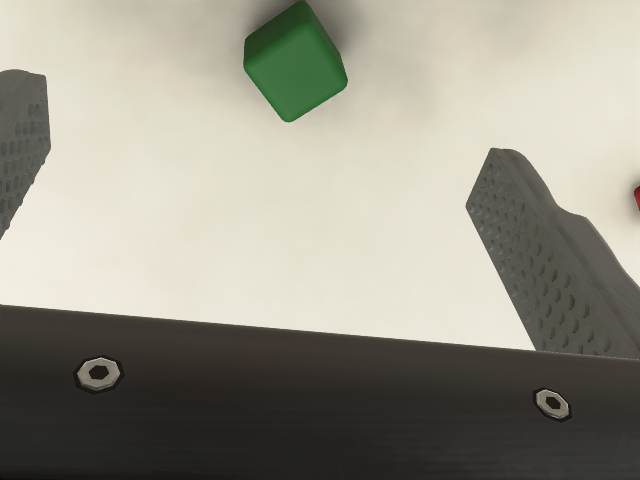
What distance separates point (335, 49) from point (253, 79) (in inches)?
1.18

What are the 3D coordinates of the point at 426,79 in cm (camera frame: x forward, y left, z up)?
(19.9, -3.6, 5.5)

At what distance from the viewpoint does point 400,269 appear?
0.828 ft

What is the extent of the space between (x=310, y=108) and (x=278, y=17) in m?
0.029

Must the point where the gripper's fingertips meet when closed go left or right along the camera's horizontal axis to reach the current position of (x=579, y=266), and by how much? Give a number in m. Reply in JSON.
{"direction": "right", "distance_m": 0.063}

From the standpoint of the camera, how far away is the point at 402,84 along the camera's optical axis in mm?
199

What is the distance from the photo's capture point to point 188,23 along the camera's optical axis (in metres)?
0.181

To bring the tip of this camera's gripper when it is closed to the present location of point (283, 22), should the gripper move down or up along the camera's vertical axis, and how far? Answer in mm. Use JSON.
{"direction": "up", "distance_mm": 40}

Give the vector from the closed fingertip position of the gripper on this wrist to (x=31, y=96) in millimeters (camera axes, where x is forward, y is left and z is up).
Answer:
(-26, 51, 7)

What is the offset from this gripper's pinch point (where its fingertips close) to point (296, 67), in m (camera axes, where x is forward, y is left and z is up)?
(0.017, -0.004, 0.026)

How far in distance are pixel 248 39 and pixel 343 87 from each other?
0.110 ft

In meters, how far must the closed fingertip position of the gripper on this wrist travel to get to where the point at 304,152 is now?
0.063

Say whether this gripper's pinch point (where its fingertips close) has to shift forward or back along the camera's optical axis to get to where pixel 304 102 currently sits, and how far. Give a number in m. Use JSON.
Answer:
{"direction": "forward", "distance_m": 0.024}

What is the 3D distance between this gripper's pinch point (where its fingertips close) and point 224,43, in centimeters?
5.6

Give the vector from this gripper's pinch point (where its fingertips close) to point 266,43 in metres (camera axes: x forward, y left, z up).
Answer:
(0.016, 0.005, 0.032)

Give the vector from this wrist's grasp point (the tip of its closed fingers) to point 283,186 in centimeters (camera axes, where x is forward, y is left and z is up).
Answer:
(7.0, 0.3, -0.4)

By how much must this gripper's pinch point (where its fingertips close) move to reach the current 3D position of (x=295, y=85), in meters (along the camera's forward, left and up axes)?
(0.020, -0.003, 0.021)

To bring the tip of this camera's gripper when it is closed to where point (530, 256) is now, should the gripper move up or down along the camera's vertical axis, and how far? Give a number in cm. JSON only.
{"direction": "down", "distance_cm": 2.8}

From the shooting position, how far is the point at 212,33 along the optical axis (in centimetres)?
18.3

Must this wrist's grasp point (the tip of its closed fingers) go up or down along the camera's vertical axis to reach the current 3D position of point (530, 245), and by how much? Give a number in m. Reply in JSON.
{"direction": "down", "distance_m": 0.025}
